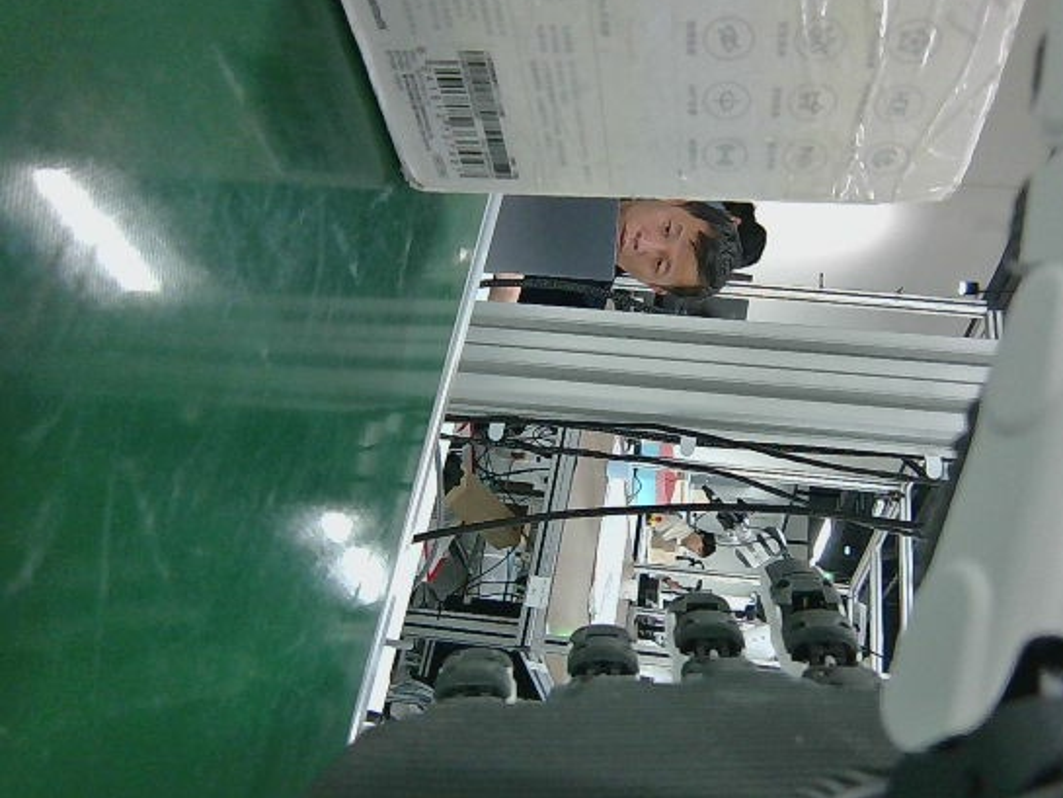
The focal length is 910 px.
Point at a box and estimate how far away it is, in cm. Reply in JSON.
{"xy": [566, 77], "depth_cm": 22.4}
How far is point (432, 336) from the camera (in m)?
0.311
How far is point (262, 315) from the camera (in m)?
0.188
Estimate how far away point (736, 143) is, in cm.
23.6
